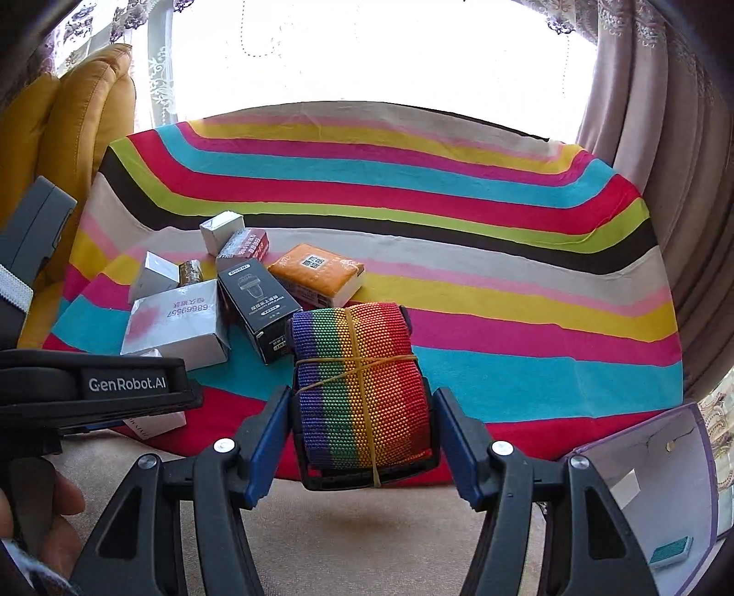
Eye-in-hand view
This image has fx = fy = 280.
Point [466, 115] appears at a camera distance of 47.3 cm.
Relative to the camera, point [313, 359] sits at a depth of 11.1 cm.
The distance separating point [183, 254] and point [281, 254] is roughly 13.7 cm.
